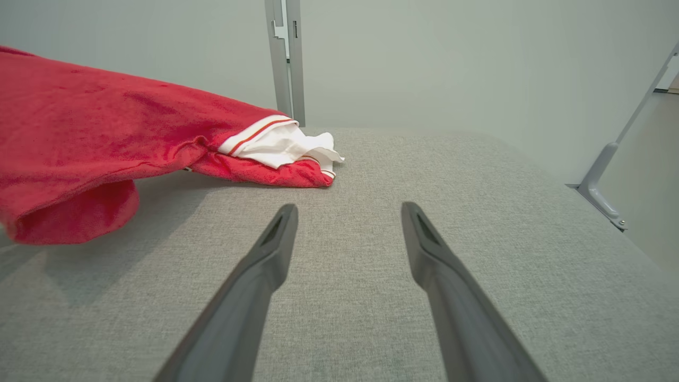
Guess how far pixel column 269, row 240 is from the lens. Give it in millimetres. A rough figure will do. 88mm
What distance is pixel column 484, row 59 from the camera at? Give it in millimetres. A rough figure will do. 659mm
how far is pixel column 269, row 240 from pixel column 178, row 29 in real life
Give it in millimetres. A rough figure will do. 734mm
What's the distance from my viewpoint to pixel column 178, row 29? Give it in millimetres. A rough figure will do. 598mm
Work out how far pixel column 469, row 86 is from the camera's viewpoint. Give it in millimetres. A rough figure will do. 697mm
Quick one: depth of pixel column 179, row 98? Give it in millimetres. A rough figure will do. 243mm
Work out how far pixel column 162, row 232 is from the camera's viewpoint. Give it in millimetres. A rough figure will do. 229mm
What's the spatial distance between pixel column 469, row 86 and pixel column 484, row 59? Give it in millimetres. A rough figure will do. 70mm
